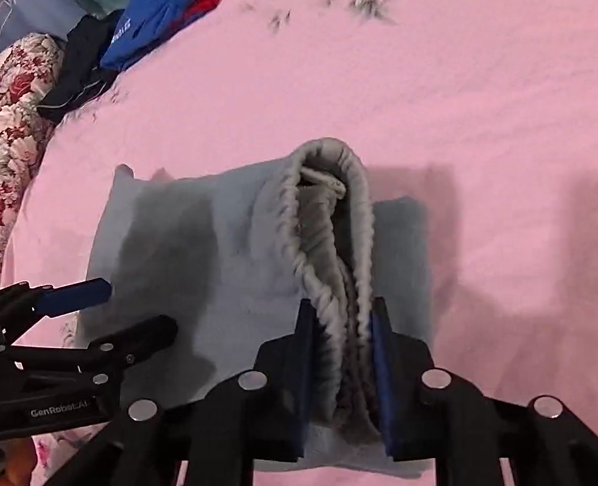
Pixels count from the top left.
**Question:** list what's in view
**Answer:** Grey folded fabric, pink bedspread, black grippers, blue and black clothing, floral fabric.

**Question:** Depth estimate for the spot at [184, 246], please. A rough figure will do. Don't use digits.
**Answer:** Twenty-three centimetres.

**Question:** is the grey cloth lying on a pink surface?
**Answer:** Yes, it is.

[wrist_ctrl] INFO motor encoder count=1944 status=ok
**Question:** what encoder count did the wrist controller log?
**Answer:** The logged encoder count was 1944.

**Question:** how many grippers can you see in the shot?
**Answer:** Two.

